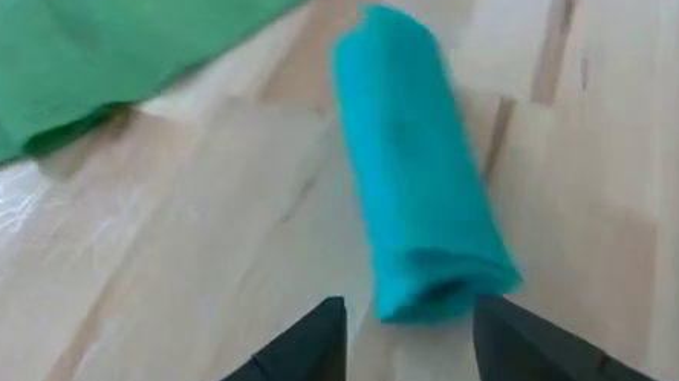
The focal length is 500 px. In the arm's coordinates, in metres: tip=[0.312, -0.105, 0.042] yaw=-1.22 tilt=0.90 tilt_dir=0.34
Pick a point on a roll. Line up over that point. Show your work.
Roll: at (425, 279)
Spot straight below the gripper: (392, 378)
Gap right in the image: about 0.008 m
Gap up in the image: about 0.018 m
Image right, in the arm's axes = (cos(yaw), sin(yaw)) = (cos(-1.22), sin(-1.22)) = (0.344, -0.939)
Image up, in the arm's axes = (-sin(yaw), cos(yaw)) = (0.939, 0.344)
Move = gap right * image right + gap up * image up = 0.008 * (0.344, -0.939) + 0.018 * (0.939, 0.344) = (0.020, -0.001) m
Goal = tip + move = (0.312, -0.105) + (0.020, -0.001) = (0.332, -0.106) m
Length of the move = sqrt(0.020^2 + (-0.001)^2) = 0.02002 m
Lined up to begin with (within 0.02 m)? 0.02002 >= 0.02, so no
